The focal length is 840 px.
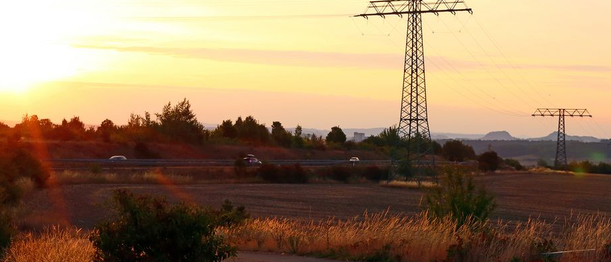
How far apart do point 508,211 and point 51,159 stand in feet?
152

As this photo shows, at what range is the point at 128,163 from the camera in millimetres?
79091

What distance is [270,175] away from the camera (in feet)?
262

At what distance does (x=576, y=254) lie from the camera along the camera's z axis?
14063 millimetres

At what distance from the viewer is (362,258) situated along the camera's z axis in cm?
1642

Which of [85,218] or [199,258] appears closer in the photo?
[199,258]

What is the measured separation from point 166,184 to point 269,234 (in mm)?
45749

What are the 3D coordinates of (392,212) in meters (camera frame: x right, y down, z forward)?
(4.59, 4.28, 44.29)

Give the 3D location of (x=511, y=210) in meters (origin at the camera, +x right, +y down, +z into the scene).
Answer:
(12.33, 4.75, 50.57)

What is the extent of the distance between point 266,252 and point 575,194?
6306 cm

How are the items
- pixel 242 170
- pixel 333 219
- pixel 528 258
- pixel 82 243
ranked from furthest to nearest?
pixel 242 170
pixel 333 219
pixel 82 243
pixel 528 258

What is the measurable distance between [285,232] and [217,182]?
5367 cm

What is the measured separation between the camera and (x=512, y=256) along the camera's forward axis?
14.6 m

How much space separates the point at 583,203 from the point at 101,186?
114 feet

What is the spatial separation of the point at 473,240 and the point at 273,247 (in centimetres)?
480

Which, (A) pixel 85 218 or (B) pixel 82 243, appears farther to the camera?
(A) pixel 85 218

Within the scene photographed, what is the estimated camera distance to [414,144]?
64.7 metres

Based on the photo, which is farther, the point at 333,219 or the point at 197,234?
the point at 333,219

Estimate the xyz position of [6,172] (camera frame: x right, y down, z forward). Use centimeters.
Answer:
(-1449, 200, 4062)

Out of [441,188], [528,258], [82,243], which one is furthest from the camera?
[441,188]

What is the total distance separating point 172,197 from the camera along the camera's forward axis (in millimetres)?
50849

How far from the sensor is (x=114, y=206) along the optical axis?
443 inches

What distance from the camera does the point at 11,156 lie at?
152 feet
